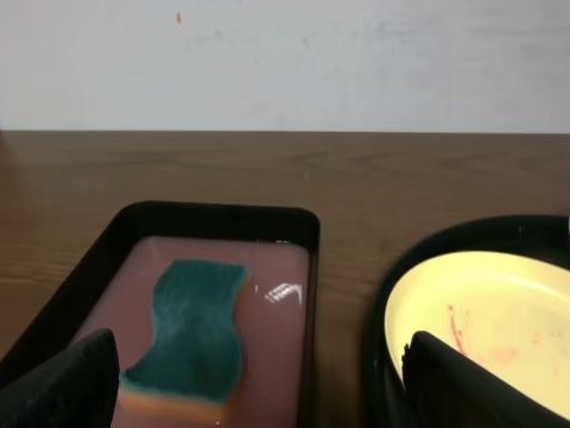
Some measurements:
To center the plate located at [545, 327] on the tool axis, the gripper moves 21 cm to the right and 12 cm down.
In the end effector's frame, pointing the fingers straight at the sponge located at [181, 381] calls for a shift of 5 cm to the left and 12 cm down.
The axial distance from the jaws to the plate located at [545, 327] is 14 cm.
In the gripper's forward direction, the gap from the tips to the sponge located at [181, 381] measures 9 cm.
